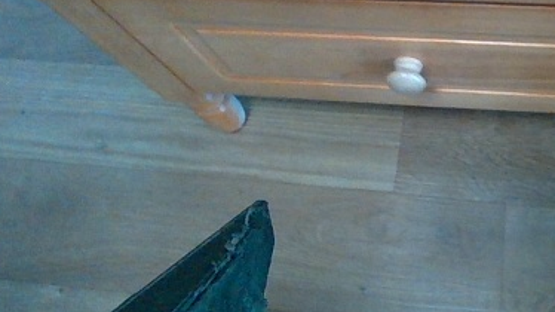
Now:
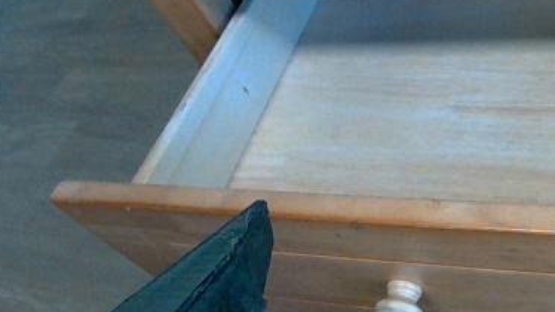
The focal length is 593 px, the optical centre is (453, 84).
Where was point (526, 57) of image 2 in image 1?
out of view
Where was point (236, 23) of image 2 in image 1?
out of view
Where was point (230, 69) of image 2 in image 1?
out of view
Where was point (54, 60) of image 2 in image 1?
out of view
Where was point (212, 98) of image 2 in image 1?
out of view
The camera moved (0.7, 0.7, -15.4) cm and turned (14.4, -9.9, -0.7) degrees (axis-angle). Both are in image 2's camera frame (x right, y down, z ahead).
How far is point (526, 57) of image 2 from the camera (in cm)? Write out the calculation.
Same point in image 1: out of view, so can't triangulate
Estimated depth ≈ 45.7 cm
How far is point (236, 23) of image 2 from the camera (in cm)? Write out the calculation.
Same point in image 1: out of view, so can't triangulate
Estimated depth ≈ 45.0 cm
